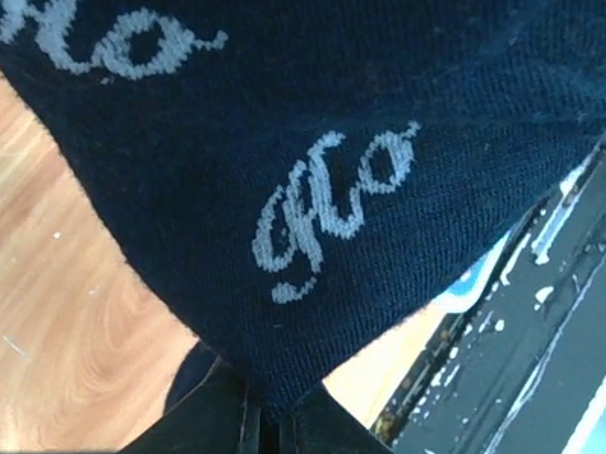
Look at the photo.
Depth to the point at (470,102), please. No need to be exact. Say it as you would aloud. -> eight centimetres
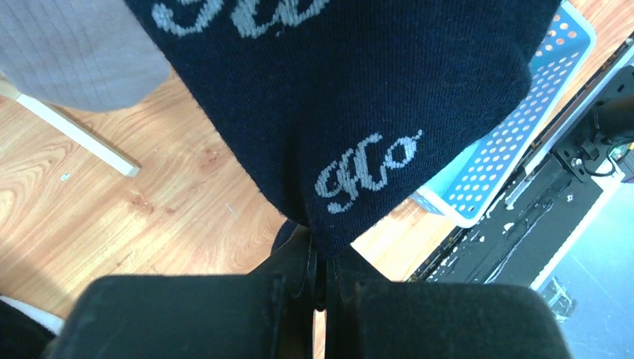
Depth to the point at (159,164), please. No need to be exact. Say it as you would aloud. -> thirty-six centimetres
